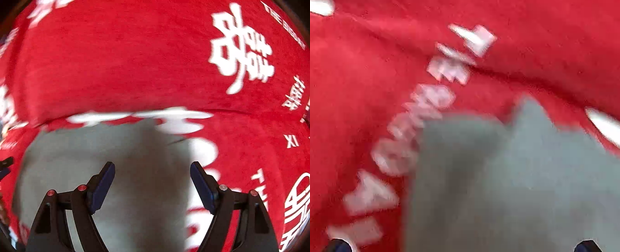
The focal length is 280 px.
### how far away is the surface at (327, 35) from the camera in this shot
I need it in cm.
28 centimeters.

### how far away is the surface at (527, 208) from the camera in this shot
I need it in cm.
19 centimeters.

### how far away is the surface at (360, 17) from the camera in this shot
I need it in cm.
30 centimeters.

